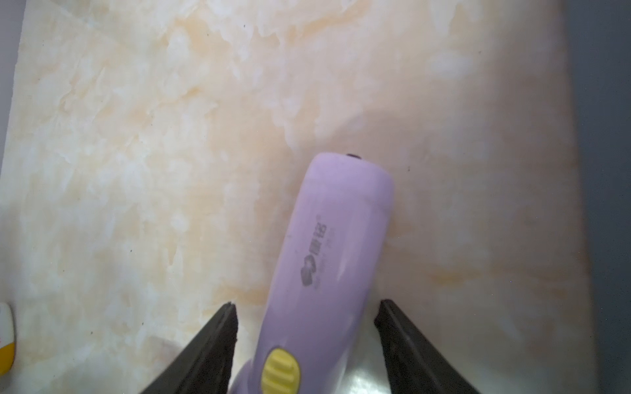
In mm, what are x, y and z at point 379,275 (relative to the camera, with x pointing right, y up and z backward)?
(33, -36, -102)

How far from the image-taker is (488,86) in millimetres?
92

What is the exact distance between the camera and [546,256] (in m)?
0.081

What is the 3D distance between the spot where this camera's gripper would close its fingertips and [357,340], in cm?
2.8

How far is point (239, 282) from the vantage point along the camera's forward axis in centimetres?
13.1

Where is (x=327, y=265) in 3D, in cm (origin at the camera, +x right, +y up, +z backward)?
(0.6, -2.3, -7.3)

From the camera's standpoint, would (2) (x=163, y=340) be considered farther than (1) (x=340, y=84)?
Yes

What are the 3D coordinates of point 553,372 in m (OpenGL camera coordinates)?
(0.086, -0.059, -0.077)

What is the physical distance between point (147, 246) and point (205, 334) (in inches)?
4.86

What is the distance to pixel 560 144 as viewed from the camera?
82 mm

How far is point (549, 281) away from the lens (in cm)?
8.0

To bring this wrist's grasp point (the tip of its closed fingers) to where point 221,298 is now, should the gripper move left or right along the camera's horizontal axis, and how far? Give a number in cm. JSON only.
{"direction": "left", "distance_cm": 5.3}

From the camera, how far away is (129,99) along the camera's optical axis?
18.8 centimetres

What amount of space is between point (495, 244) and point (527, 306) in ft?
0.072

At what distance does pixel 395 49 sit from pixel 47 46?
39.6 cm

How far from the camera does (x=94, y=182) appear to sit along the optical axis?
19.6cm

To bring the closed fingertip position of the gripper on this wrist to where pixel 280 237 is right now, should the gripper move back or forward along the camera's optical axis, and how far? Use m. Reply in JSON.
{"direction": "forward", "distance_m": 0.028}

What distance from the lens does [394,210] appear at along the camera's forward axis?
10.1 cm

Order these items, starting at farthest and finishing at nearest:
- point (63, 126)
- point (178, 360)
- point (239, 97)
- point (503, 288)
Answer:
point (63, 126)
point (239, 97)
point (503, 288)
point (178, 360)

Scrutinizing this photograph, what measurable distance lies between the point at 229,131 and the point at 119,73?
14.5 cm

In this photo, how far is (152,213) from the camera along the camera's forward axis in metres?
0.163

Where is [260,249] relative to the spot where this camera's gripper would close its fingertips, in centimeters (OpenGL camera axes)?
(-2.8, 2.0, -3.2)

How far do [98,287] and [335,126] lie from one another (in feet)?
0.732

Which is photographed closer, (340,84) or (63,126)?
(340,84)

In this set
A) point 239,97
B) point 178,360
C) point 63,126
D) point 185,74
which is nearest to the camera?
point 178,360

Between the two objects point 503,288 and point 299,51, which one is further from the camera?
point 299,51

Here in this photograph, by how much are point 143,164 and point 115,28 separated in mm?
137
